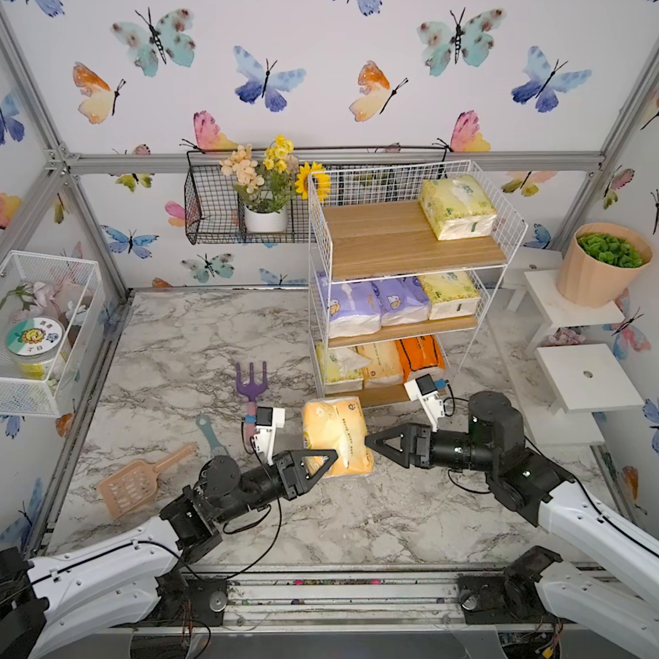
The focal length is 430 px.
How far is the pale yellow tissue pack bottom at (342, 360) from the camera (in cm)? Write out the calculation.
Physical span ≈ 11.4 cm
Opposite edges: (317, 363), (366, 358)
Span in pixels = √((366 − 317)² + (363 − 358)²) = 49 px
Distance = focal length × physical span / span in pixels = 430 × 11.4 / 49 = 100.0 cm
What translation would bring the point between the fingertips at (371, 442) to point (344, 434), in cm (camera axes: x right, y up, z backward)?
-4.7, 2.0, 2.8
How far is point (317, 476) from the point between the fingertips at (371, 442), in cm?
11.1
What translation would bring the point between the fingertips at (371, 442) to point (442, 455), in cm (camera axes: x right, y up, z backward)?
9.9, -0.4, 6.3
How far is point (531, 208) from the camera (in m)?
1.04
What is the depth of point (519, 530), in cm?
83.0
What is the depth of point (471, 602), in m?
0.74
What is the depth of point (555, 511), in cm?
53.7
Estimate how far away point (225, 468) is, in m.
0.59
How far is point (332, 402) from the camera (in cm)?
72.2
